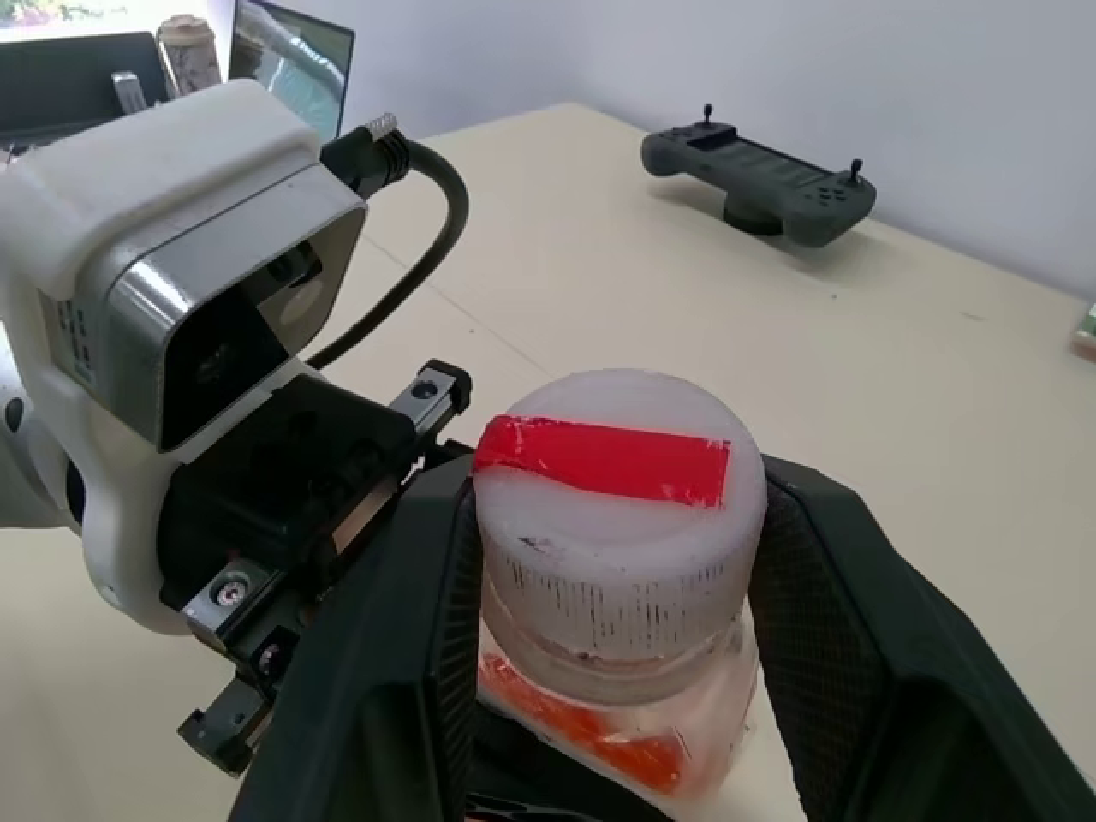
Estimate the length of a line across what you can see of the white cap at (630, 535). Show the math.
Physical size ~ 3.3 cm
Edge pixels: (485, 545), (760, 527)
Size in the image = sqrt((760 - 485)**2 + (545 - 527)**2) = 276 px
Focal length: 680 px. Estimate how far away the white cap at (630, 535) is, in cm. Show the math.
Depth = focal length * physical size / size in the image = 680 * 3.3 / 276 = 8.1 cm
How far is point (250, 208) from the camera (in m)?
0.10
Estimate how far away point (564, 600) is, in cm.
8.0
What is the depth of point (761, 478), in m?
0.08
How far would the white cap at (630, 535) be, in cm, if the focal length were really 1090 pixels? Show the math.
Depth = focal length * physical size / size in the image = 1090 * 3.3 / 276 = 13.0 cm
